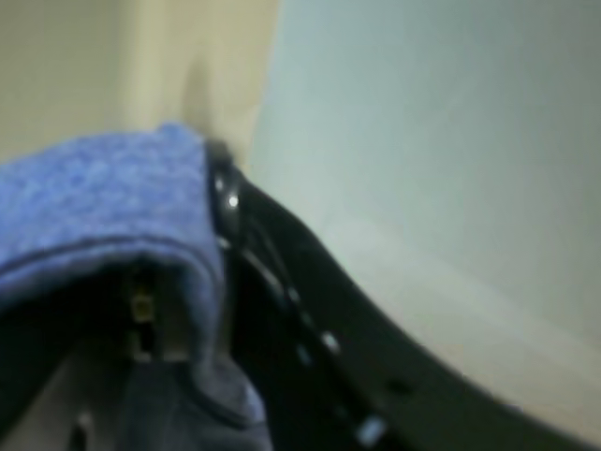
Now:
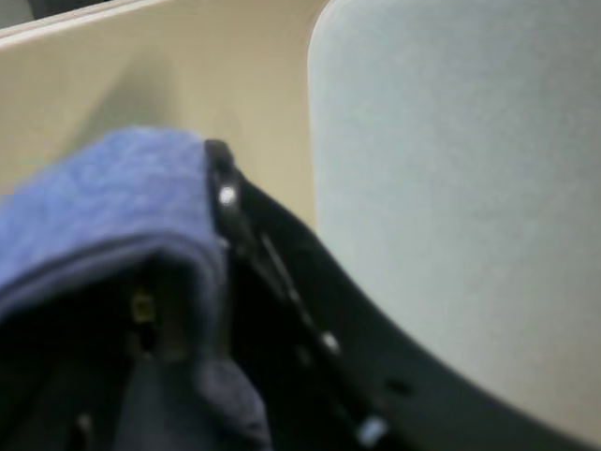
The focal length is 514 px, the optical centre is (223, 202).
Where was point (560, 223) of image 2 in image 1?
[532, 33]
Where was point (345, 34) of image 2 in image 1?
out of view
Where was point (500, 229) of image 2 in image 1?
[469, 36]
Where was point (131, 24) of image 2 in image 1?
out of view
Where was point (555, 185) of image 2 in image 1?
out of view
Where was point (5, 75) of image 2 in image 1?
out of view
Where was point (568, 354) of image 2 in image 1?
[489, 179]
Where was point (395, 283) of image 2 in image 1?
[338, 92]
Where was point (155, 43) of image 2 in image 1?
out of view
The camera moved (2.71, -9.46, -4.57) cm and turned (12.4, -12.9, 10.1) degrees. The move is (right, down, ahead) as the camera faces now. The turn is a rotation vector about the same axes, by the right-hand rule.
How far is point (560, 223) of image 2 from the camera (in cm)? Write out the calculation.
Same point in image 1: (532, 33)
Lens distortion: small
With the camera's turn undone = (532, 33) rotated by (-12.4, 12.9, -10.1) degrees = (658, 65)
Disparity in y = 65 − 223 = -158 px
Pixels from centre = 65 − 202 = -137 px
Depth = (focal length × move down − pixels from centre × move ahead) ÷ disparity = (514 × (-9.46) − (-137) × (-4.57)) ÷ (-158) = (-4862.44 − 626.09) ÷ (-158) = -5488.53 ÷ (-158) = 34.7 cm
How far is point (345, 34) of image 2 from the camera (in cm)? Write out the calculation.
Same point in image 1: out of view, so can't triangulate
Depth ≈ 37.3 cm
